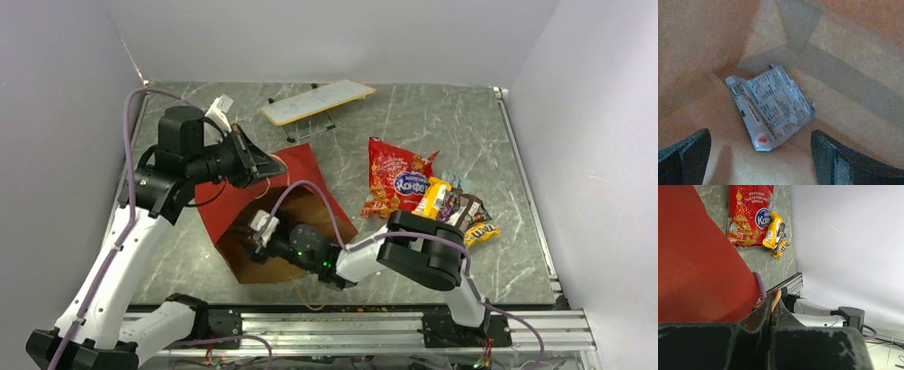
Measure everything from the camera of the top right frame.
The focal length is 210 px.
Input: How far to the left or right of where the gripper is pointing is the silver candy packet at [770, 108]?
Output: right by 0.006 m
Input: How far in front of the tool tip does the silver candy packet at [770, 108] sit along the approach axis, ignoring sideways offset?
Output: roughly 0.060 m
